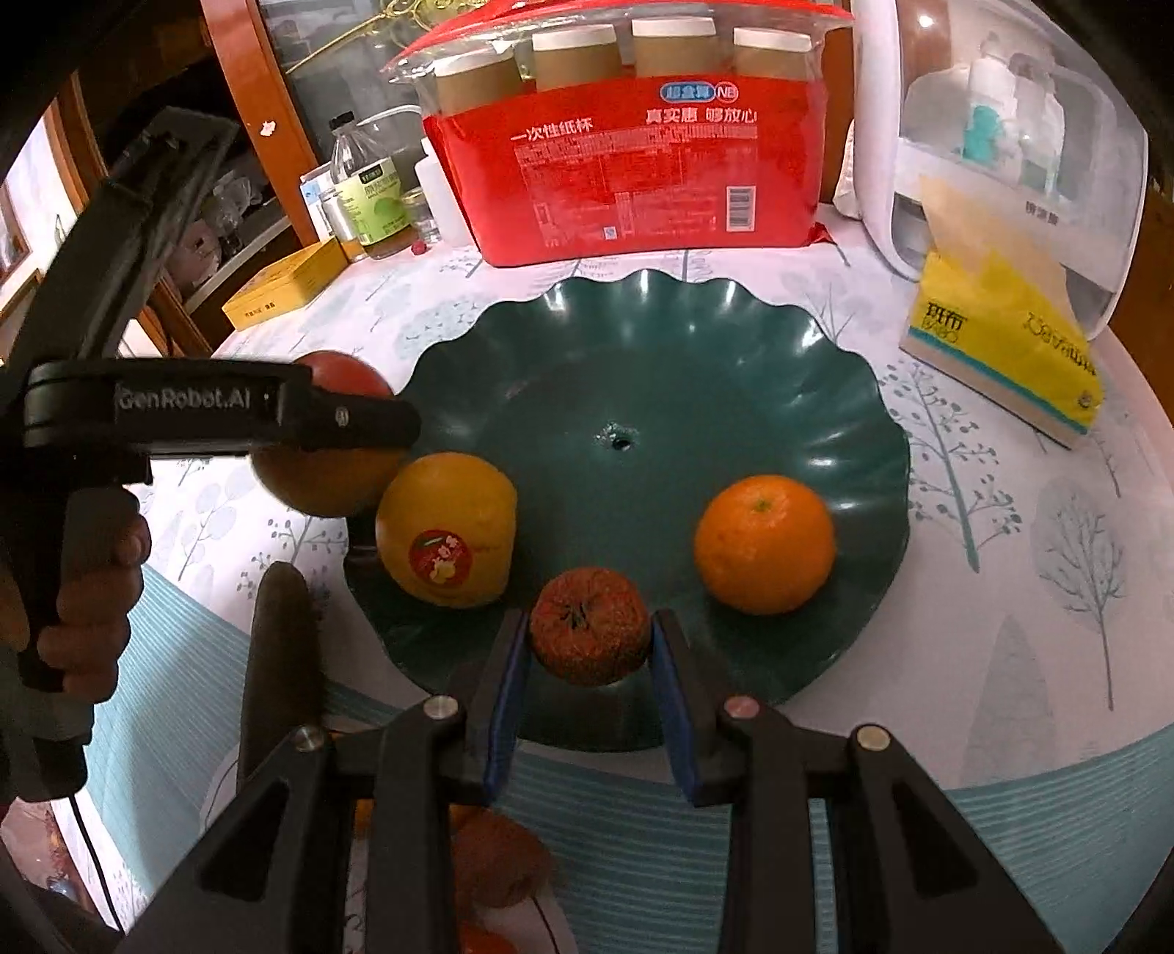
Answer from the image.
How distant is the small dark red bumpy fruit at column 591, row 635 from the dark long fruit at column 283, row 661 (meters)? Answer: 0.133 m
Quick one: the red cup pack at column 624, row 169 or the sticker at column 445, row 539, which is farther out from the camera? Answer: the red cup pack
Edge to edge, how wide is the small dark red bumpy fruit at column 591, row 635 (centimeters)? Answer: 3.0 cm
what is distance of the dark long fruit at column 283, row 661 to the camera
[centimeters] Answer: 14.2 cm
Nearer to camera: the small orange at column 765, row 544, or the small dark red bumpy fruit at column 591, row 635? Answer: the small dark red bumpy fruit
